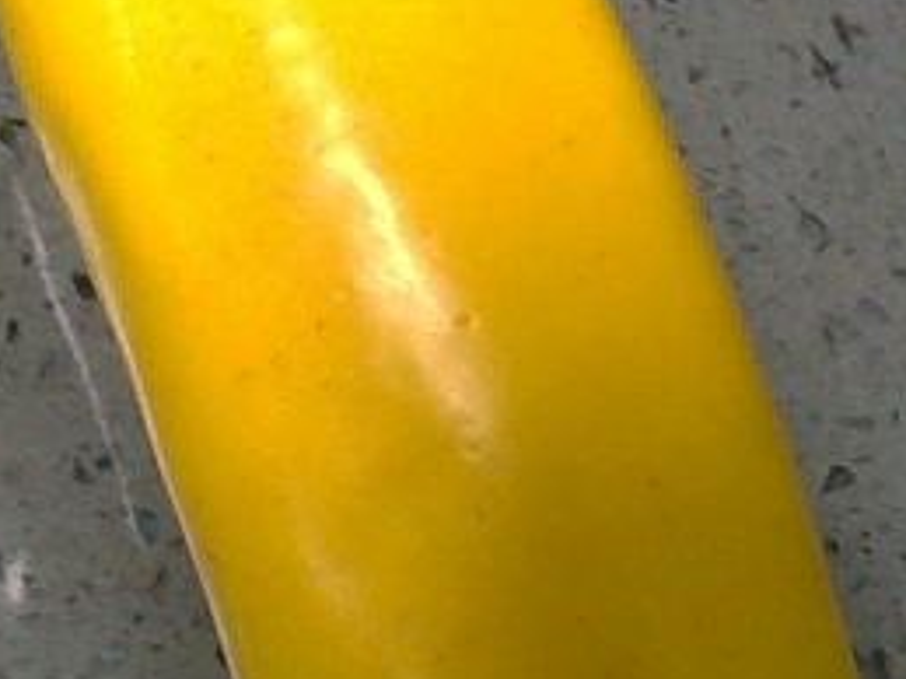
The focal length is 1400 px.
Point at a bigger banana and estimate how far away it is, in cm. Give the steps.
Location: (348, 113)
Edge pixels: (168, 476), (746, 337)
Apparent size = sqrt((746 - 168)^2 + (476 - 337)^2) = 594 px
Physical size: about 3.3 cm
Depth = focal length * physical size / apparent size = 1400 * 3.3 / 594 = 7.8 cm
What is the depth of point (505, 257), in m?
0.071
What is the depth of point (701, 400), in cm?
7.4
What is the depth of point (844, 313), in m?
0.130
